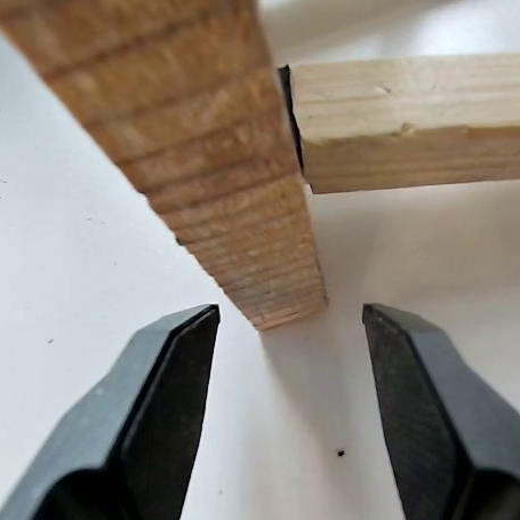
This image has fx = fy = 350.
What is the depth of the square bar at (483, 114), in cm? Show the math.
Physical span ~ 3.6 cm
Edge pixels: (480, 55), (488, 179)
Apparent span = sqrt((488 - 480)**2 + (179 - 55)**2) = 124 px
Depth = focal length * physical span / apparent span = 350 * 3.6 / 124 = 10.2 cm
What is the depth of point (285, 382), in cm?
11.2
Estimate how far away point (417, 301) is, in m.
0.118
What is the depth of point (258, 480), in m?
0.100
